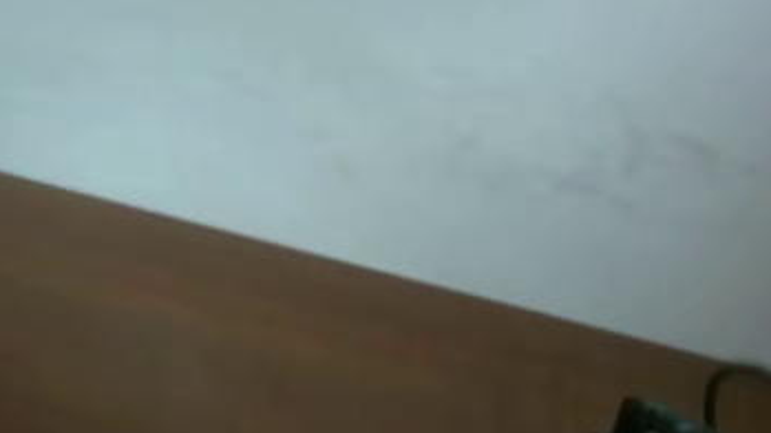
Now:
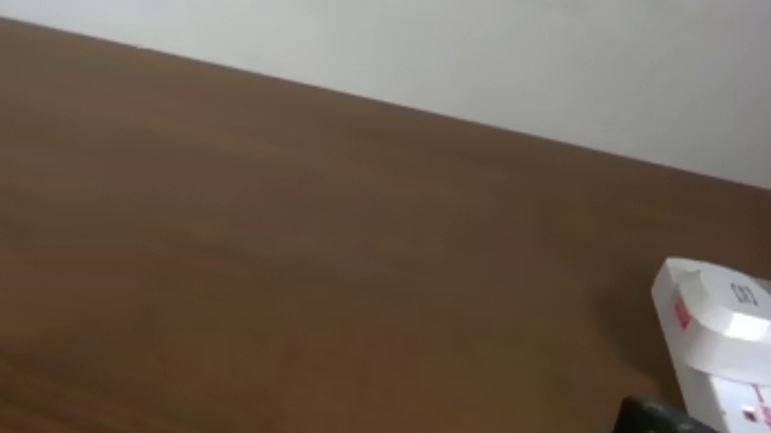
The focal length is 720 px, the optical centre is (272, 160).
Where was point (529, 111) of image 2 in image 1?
[498, 282]
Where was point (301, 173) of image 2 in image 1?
[285, 362]
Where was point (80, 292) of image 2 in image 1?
out of view
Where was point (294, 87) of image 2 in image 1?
[285, 252]
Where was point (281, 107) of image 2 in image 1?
[271, 279]
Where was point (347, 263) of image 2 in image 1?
out of view
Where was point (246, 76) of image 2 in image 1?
[241, 240]
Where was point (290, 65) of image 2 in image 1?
[281, 231]
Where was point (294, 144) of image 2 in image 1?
[281, 326]
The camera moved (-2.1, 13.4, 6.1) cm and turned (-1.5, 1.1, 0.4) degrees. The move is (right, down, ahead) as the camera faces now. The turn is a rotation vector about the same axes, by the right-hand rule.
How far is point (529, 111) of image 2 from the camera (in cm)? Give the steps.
In image 1: (498, 282)
Lens distortion: small
With the camera's turn undone = (498, 282) rotated by (1.5, -1.1, -0.4) degrees = (483, 261)
Shift in y = 261 - 111 = 150 px
Pixels from centre = 261 - 160 = 101 px
Depth = (focal length * move down - pixels from centre * move ahead) / shift = (720 * 13.4 - 101 * 6.1) / 150 = (9648 - 616.1) / 150 = 9031.9 / 150 = 60.2 cm
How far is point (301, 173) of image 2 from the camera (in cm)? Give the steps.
In image 1: (285, 362)
Lens distortion: small
With the camera's turn undone = (285, 362) rotated by (1.5, -1.1, -0.4) degrees = (272, 342)
Shift in y = 342 - 173 = 169 px
Pixels from centre = 342 - 160 = 182 px
Depth = (focal length * move down - pixels from centre * move ahead) / shift = (720 * 13.4 - 182 * 6.1) / 169 = (9648 - 1110.2) / 169 = 8537.8 / 169 = 50.5 cm
